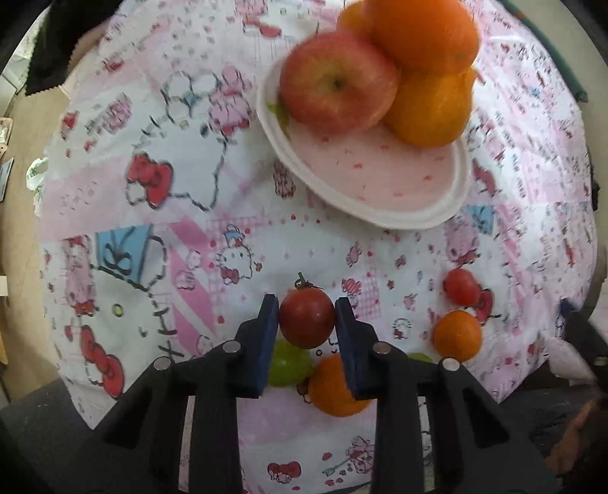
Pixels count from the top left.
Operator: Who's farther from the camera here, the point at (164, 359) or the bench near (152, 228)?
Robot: bench near (152, 228)
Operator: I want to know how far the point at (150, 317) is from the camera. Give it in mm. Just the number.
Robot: 125
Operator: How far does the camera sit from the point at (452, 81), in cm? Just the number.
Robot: 11.5
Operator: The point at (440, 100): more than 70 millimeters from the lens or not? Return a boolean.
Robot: true
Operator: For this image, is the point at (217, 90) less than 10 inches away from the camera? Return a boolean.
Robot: true
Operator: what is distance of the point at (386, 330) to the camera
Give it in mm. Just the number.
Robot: 162
